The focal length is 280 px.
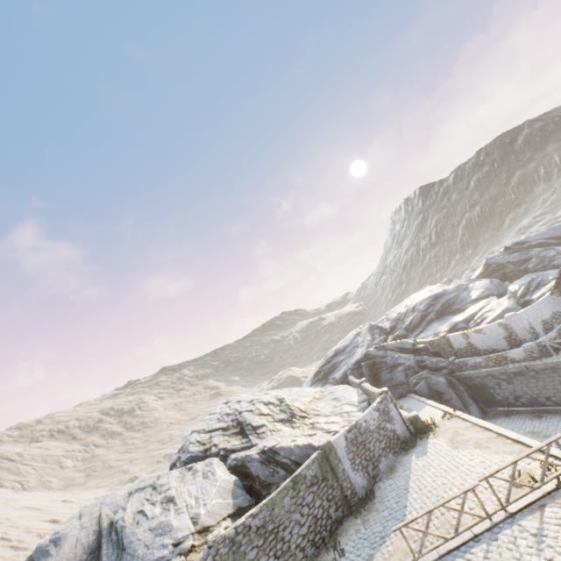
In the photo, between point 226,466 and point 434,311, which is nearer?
point 226,466

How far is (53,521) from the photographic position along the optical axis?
29844 mm

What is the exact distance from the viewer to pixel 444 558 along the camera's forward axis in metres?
9.20

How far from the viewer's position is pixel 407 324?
1421 inches

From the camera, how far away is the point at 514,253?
38062 millimetres

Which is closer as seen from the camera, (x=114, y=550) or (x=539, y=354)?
(x=114, y=550)

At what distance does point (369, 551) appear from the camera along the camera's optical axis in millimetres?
10969

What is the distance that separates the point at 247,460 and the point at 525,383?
19924mm

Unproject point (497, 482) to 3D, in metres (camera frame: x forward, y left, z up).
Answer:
(11.07, -8.56, -7.97)

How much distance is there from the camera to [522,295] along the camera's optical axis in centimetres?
3044

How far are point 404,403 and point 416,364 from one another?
14.0ft

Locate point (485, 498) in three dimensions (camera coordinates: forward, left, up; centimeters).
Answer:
(1065, -777, -827)

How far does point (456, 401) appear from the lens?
75.4 feet

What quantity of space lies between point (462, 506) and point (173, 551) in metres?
11.0

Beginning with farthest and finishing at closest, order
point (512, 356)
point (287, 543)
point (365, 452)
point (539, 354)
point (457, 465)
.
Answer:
point (512, 356) → point (539, 354) → point (365, 452) → point (457, 465) → point (287, 543)

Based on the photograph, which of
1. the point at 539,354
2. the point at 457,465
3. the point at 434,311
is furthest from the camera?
the point at 434,311

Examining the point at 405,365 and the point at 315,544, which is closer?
the point at 315,544

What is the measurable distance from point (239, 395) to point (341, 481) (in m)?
18.1

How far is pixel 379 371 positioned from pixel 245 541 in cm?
2001

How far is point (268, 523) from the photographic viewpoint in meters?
11.9

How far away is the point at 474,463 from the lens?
1273cm

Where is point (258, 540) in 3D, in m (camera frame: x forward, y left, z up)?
(11.47, 0.91, -10.63)

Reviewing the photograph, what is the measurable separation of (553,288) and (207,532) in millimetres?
27370
